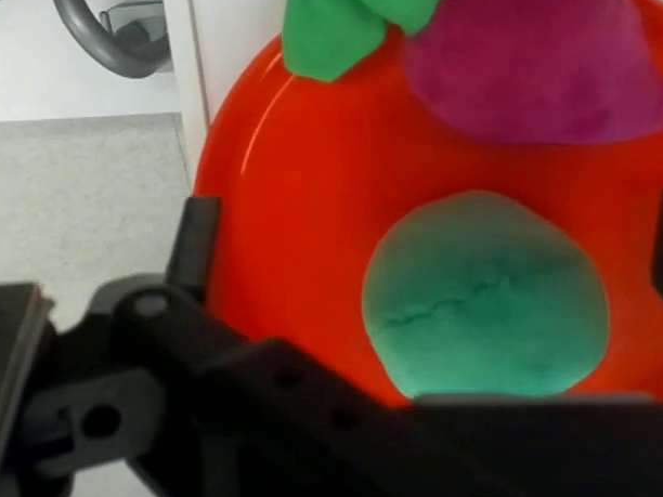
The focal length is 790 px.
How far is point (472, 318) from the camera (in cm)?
20.4
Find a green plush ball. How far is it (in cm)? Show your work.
Location: (485, 299)
Edge pixels: (362, 294), (605, 292)
Apparent span = √((605 − 362)² + (294 − 292)²) = 243 px
Actual span ≈ 6.6 cm
Distance from the camera = focal length × actual span ÷ apparent span = 790 × 6.6 ÷ 243 = 21.5 cm
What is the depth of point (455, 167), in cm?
25.2
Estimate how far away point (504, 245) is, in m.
0.210
